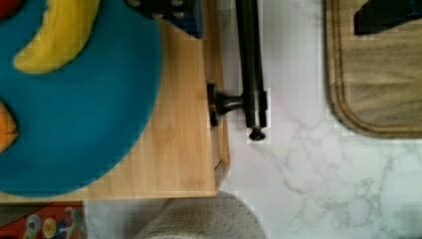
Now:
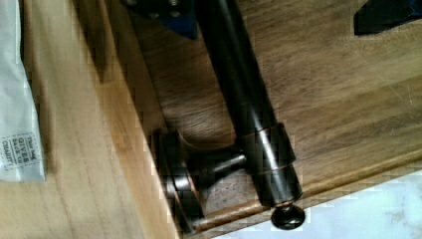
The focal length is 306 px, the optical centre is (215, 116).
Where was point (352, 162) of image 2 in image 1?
out of view
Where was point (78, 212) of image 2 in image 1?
[320, 106]
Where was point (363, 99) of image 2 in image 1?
out of view
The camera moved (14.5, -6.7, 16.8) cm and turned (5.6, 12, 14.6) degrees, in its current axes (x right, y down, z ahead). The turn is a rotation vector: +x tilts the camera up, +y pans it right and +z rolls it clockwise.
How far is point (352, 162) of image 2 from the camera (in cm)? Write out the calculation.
In image 1: out of view, so can't triangulate
Estimated depth ≈ 21.8 cm
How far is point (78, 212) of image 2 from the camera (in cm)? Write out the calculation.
In image 1: (320, 106)
Lens distortion: small
Without the rotation = (320, 106) rotated by (-5.6, -12, -14.6) degrees = (251, 118)
Parallax in x = 251 - 78 = 173 px
Pixels from centre = 251 - 215 = 36 px
Depth = (focal length · move right - pixels from centre · move ahead) / parallax = (306 · 14.5 - 36 · 16.8) / 173 = (4437 - 604.8) / 173 = 3832.2 / 173 = 22.2 cm
